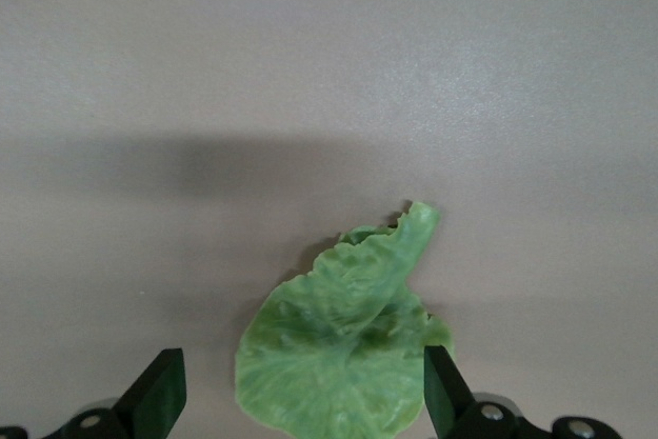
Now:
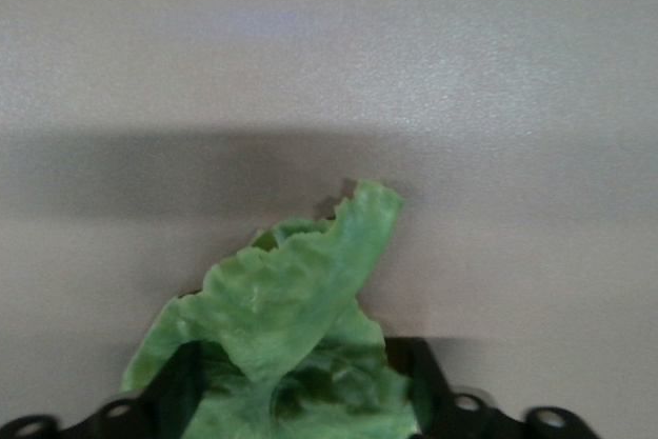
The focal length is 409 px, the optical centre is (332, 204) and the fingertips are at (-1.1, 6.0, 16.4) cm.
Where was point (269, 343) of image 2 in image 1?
[351, 306]
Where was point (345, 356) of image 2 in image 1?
[398, 319]
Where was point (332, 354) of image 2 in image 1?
[388, 317]
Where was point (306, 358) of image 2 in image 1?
[374, 322]
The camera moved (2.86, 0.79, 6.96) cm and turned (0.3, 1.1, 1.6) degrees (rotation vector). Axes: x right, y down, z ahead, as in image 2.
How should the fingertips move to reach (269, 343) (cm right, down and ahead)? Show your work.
In image 1: (351, 306)
Lens distortion: small
With the camera's turn undone = (351, 306) rotated by (-0.3, -1.1, -1.6) degrees = (346, 308)
Parallax in x = 346 - 269 = 77 px
Pixels from centre = 346 - 332 = 14 px
Depth = (focal length * move right - pixels from centre * move ahead) / parallax = (409 * 2.86 - 14 * 6.96) / 77 = (1169.74 - 97.44) / 77 = 1072.3 / 77 = 13.9 cm
Right of the camera = (x - centre x) * depth / focal length = (269 - 332) * 13.9 / 409 = -2.1 cm
Down from the camera = (y - centre y) * depth / focal length = (343 - 204) * 13.9 / 409 = 4.7 cm
From the fingertips = (right, down, depth) - fingertips = (-2.1, 4.7, 13.9) - (-1.1, 6.0, 16.4) = (-1.0, -1.3, -2.5) cm
Between the fingers? maybe
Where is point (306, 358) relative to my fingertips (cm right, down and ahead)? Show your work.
In image 1: (374, 322)
Lens distortion: small
With the camera's turn undone = (374, 322) rotated by (-0.3, -1.1, -1.6) degrees = (369, 323)
Parallax in x = 369 - 306 = 63 px
Pixels from centre = 369 - 332 = 37 px
Depth = (focal length * move right - pixels from centre * move ahead) / parallax = (409 * 2.86 - 37 * 6.96) / 63 = (1169.74 - 257.52) / 63 = 912.22 / 63 = 14.5 cm
Right of the camera = (x - centre x) * depth / focal length = (306 - 332) * 14.5 / 409 = -0.9 cm
Down from the camera = (y - centre y) * depth / focal length = (358 - 204) * 14.5 / 409 = 5.5 cm
From the fingertips = (right, down, depth) - fingertips = (-0.9, 5.5, 14.5) - (-1.1, 6.0, 16.4) = (0.2, -0.5, -1.9) cm
Between the fingers? yes
